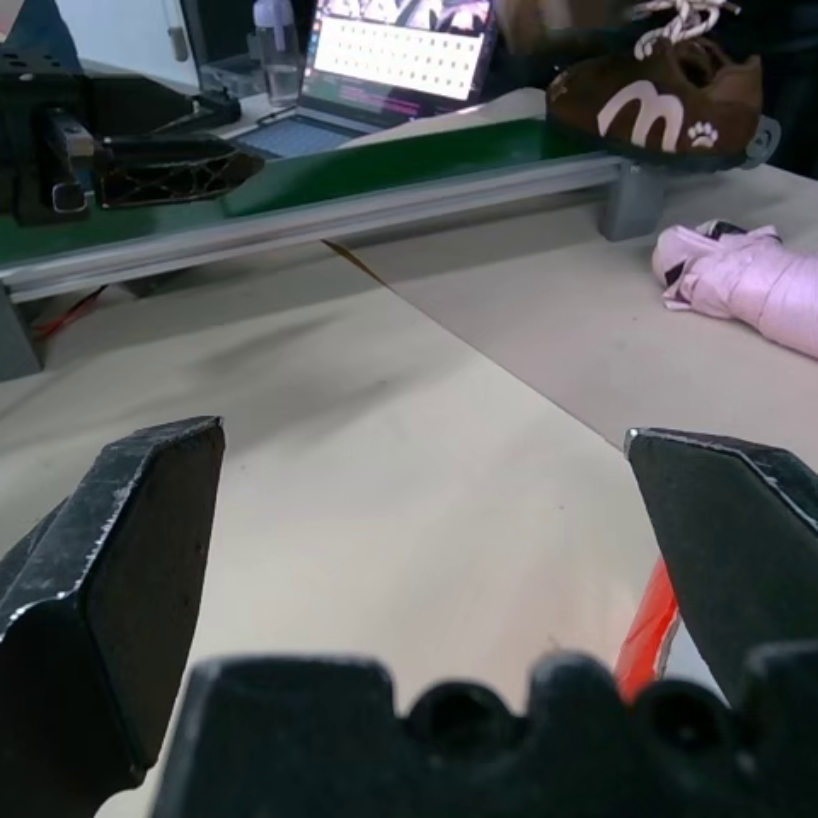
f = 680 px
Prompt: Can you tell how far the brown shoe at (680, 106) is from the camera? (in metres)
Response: 0.424 metres.

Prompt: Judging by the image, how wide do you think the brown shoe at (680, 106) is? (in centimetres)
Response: 6.7 centimetres.

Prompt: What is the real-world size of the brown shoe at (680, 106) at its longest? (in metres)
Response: 0.133 metres.

